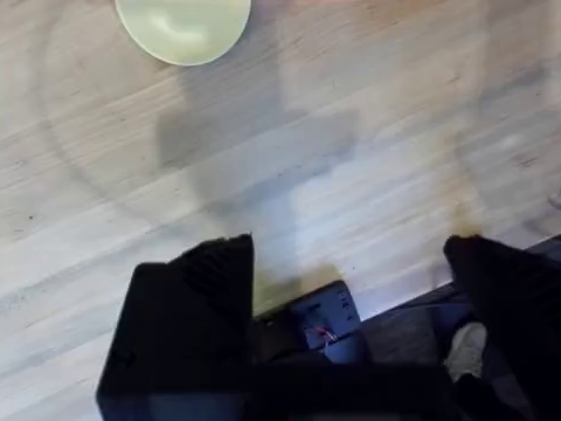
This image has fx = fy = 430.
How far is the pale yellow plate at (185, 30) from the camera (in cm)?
37.6
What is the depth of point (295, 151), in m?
0.44
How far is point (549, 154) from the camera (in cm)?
48.4
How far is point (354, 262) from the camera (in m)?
0.50
